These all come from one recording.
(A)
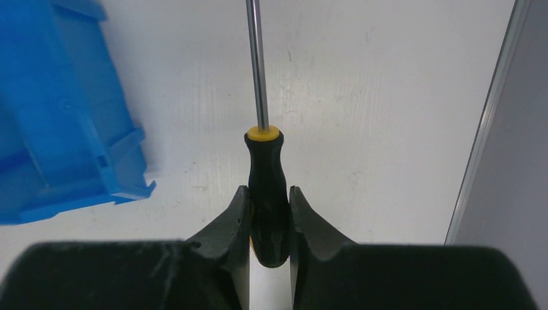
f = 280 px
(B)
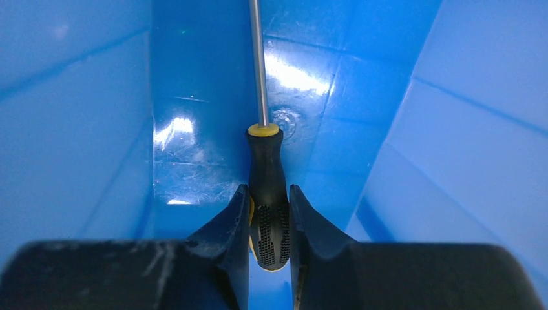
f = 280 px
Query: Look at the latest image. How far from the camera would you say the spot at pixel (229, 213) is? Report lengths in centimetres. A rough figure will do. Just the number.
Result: 10
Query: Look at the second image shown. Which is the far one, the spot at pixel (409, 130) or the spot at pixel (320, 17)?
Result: spot at pixel (409, 130)
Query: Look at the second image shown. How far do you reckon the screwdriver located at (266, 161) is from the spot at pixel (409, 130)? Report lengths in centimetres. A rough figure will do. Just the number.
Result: 8
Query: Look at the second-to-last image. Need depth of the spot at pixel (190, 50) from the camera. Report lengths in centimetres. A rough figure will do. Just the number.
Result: 33
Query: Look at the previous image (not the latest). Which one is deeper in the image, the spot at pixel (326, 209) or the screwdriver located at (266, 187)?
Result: spot at pixel (326, 209)
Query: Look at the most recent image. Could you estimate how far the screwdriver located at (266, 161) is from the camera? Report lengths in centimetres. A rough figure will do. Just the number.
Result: 14
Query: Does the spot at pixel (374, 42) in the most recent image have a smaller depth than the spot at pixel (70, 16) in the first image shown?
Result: yes
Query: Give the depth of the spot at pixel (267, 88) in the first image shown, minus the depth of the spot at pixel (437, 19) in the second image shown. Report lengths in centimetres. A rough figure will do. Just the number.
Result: 22
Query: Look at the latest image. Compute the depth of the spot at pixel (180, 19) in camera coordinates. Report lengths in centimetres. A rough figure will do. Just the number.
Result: 12
